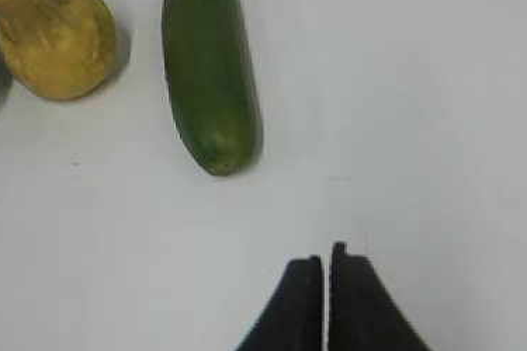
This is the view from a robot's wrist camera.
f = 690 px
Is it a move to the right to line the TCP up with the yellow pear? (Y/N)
N.
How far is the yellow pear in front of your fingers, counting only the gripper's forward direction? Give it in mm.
280
